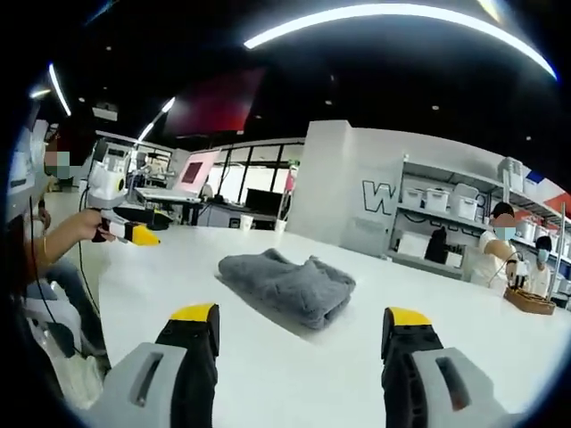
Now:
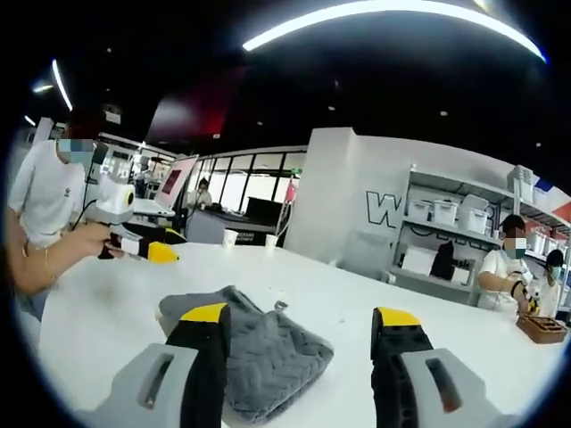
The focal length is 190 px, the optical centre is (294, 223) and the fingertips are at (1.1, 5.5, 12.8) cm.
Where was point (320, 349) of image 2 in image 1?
[346, 280]
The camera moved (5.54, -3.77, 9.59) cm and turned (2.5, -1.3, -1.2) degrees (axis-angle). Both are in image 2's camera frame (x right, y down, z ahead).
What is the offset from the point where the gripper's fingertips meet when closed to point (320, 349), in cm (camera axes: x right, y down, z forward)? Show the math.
Match in image 1: (346, 280)
Lens distortion: too large to triangulate
Estimated depth ≈ 20.6 cm
Right of the camera ≈ 3.4 cm
Down from the camera ≈ 16.4 cm
From the fingertips = (right, down, depth) − fingertips = (3.4, 16.4, 20.6) − (1.1, 5.5, 12.8) = (2.3, 10.9, 7.8) cm
Between the fingers? no
